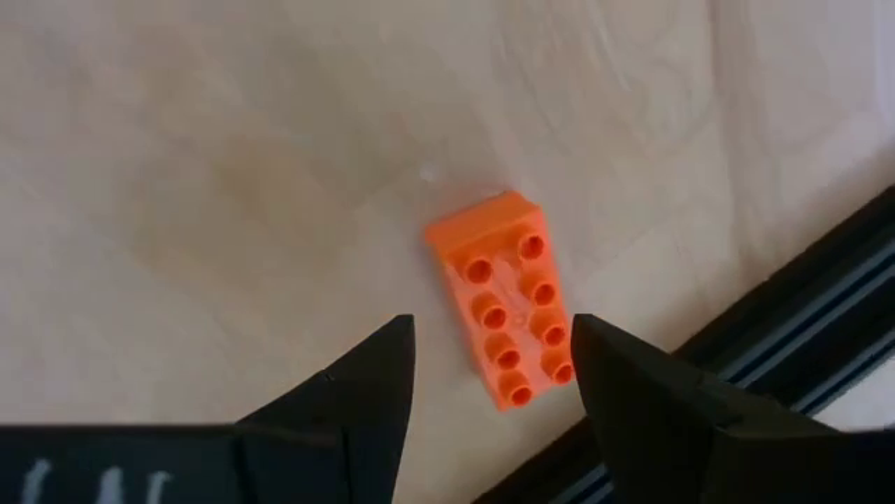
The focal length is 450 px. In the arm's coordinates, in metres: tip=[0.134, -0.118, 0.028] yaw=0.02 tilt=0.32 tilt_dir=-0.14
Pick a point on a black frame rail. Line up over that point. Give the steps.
Black frame rail: pixel (783, 378)
Spot straight below the gripper: (459, 285)
Offset right in the image ≈ 0.157 m
Offset up in the image ≈ -0.072 m
Image right, in the arm's axes = (cos(yaw), sin(yaw)) = (cos(0.02), sin(0.02)) = (1.000, 0.020)
Image up, in the arm's axes = (-sin(yaw), cos(yaw)) = (-0.020, 1.000)
Move = offset right * image right + offset up * image up = 0.157 * (1.000, 0.020) + (-0.072) * (-0.020, 1.000) = (0.158, -0.069) m
New position = tip + move = (0.134, -0.118) + (0.158, -0.069) = (0.292, -0.187) m
Distance to move = sqrt(0.158^2 + (-0.069)^2) = 0.172 m
Lined up before the move (within 0.02 m)? 0.172 >= 0.02, so no
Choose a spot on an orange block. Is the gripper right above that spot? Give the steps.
Orange block: pixel (506, 315)
Spot straight below the gripper: (459, 285)
Offset right in the image ≈ 0.014 m
Offset up in the image ≈ -0.011 m
Image right, in the arm's axes = (cos(yaw), sin(yaw)) = (cos(0.02), sin(0.02)) = (1.000, 0.020)
Image up, in the arm's axes = (-sin(yaw), cos(yaw)) = (-0.020, 1.000)
Move = offset right * image right + offset up * image up = 0.014 * (1.000, 0.020) + (-0.011) * (-0.020, 1.000) = (0.014, -0.011) m
New position = tip + move = (0.134, -0.118) + (0.014, -0.011) = (0.148, -0.129) m
Distance to move = sqrt(0.014^2 + (-0.011)^2) = 0.018 m
Lined up (within 0.02 m)? 0.018 < 0.02, so yes
